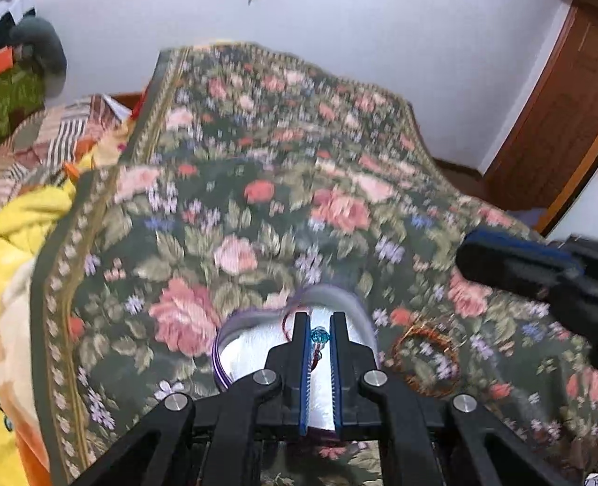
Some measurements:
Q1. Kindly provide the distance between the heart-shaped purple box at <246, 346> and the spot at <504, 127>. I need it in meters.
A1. 2.52 m

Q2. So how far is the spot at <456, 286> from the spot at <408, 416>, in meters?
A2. 0.24 m

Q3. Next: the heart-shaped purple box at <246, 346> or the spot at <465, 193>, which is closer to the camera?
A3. The heart-shaped purple box at <246, 346>

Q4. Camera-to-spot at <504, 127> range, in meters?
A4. 1.76 m

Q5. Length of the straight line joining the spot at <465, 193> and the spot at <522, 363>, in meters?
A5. 2.03 m

